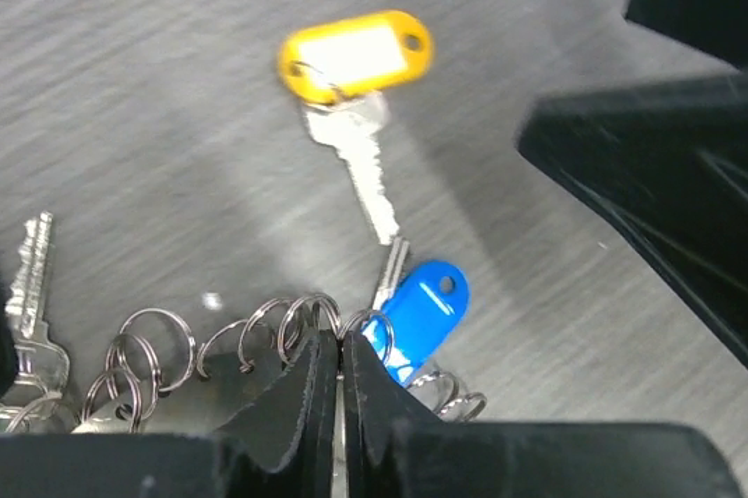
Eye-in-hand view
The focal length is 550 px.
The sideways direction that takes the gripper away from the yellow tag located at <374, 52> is left.
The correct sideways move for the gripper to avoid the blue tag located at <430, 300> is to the left.
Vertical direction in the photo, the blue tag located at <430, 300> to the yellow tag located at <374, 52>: up.
